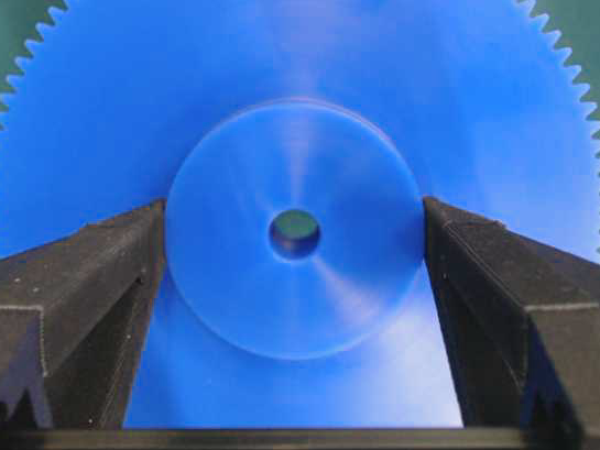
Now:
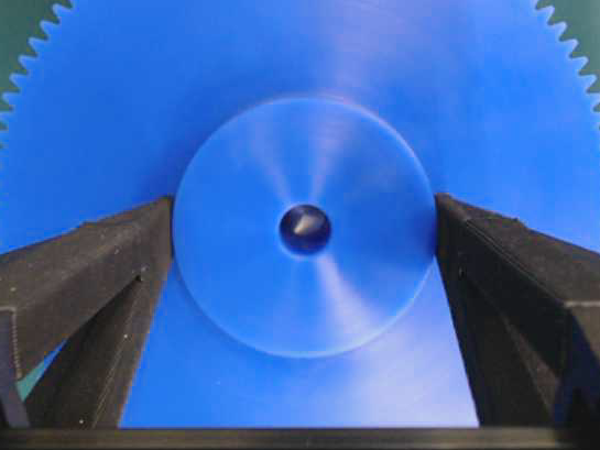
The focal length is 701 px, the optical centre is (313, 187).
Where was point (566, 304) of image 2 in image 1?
on the gripper
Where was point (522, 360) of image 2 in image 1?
on the gripper
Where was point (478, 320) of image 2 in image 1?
on the gripper
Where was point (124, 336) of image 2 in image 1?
moved
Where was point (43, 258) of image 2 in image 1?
on the gripper
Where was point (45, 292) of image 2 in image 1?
on the gripper
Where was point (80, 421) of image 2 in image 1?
on the gripper
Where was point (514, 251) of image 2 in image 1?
on the gripper
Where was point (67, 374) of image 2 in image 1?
on the gripper
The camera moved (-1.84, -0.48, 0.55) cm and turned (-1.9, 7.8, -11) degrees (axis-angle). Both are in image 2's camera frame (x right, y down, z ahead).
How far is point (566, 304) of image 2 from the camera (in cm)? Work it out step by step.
In image 1: it moves with the camera, so can't triangulate
Depth ≈ 9.6 cm
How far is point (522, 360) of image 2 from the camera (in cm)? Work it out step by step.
In image 1: it moves with the camera, so can't triangulate
Depth ≈ 12.9 cm
